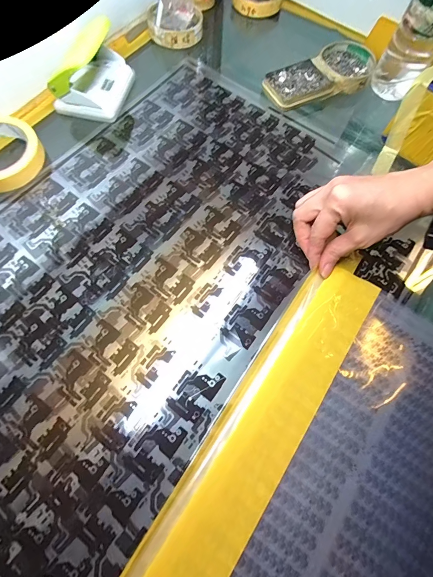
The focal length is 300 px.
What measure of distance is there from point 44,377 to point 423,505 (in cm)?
34.8

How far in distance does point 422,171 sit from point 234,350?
231 mm

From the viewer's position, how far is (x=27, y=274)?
1.020 feet

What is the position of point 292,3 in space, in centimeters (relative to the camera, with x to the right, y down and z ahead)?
(13.3, -49.8, 51.9)

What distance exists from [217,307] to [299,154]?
0.784ft

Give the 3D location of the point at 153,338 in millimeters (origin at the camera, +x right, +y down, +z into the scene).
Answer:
(-62, 50, 292)

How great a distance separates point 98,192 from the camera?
352 mm

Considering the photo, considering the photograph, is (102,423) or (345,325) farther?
(345,325)

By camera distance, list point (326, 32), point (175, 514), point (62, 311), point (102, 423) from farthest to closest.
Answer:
1. point (326, 32)
2. point (62, 311)
3. point (102, 423)
4. point (175, 514)

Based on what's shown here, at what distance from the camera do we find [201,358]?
0.29 metres

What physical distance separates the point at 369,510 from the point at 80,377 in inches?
10.76

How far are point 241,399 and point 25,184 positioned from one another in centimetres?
35.1

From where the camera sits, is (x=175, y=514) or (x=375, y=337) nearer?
(x=175, y=514)

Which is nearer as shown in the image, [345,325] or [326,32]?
[345,325]

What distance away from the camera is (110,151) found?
0.38 m

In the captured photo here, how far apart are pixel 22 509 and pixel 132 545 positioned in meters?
0.09

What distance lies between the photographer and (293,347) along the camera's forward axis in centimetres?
29.0

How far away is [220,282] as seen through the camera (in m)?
0.32

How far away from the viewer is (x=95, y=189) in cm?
35.3

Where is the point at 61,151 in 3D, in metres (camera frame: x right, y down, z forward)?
(-0.220, -0.196, 0.423)

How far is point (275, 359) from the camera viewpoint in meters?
0.29

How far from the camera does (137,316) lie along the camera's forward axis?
0.982 ft

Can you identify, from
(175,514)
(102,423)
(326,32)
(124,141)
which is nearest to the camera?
(175,514)
